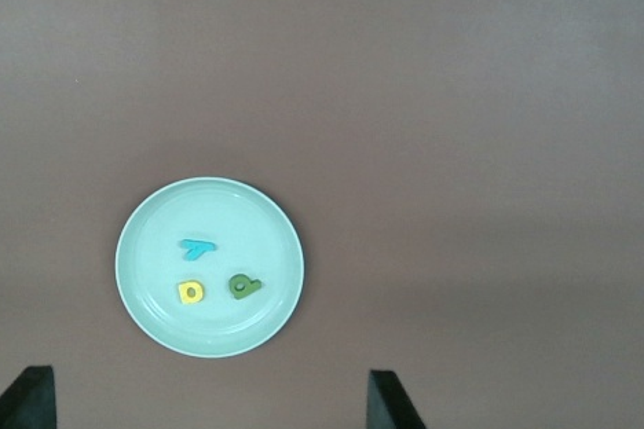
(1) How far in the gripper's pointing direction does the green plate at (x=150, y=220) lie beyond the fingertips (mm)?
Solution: 406 millimeters forward.
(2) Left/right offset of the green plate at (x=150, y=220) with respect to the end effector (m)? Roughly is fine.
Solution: Best guess: 0.09 meters left.
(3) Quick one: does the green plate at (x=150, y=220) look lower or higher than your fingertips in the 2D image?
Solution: In the 2D image, the green plate at (x=150, y=220) appears higher than the fingertips.
